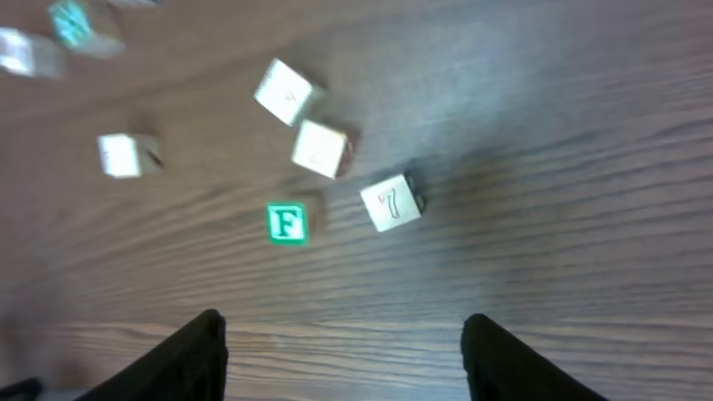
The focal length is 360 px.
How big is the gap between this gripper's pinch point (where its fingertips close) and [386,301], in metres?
0.183

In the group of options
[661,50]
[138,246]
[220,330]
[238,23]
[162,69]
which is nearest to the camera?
[220,330]

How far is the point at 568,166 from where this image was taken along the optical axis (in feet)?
0.725

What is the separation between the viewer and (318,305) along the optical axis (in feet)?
0.950

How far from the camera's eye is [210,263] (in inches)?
12.38

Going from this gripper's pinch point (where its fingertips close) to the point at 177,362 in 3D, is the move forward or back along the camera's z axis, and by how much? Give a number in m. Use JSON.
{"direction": "back", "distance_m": 0.027}

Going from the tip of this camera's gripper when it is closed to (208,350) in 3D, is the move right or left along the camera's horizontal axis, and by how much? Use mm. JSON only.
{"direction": "left", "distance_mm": 31}

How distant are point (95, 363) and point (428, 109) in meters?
0.424

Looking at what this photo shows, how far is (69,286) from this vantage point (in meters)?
0.373

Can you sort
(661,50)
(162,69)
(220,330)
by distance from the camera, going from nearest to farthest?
1. (220,330)
2. (661,50)
3. (162,69)

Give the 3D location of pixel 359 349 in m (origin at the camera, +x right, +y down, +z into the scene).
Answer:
(0.005, 0.119, 0.285)

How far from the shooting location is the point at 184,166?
30.5 centimetres

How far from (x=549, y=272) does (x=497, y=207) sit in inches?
2.12

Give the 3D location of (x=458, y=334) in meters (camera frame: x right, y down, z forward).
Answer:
(0.076, 0.098, 0.259)

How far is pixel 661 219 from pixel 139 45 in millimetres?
396

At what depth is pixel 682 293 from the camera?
8.44 inches

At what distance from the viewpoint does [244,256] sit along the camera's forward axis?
30.3cm

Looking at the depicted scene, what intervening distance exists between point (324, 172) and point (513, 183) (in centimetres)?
12.2

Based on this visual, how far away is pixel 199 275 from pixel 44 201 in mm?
195

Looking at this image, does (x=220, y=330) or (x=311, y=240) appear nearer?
(x=220, y=330)

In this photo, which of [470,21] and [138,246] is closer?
[470,21]

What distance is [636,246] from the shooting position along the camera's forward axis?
0.217m

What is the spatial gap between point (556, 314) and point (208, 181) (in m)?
0.278

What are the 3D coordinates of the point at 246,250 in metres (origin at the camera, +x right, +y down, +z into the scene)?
(-0.089, 0.042, 0.301)

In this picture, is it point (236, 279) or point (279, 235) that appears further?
point (236, 279)

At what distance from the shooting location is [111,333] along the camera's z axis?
1.200ft

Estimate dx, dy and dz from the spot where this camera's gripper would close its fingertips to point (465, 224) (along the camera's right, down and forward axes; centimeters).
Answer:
(7.6, -1.8, 15.0)
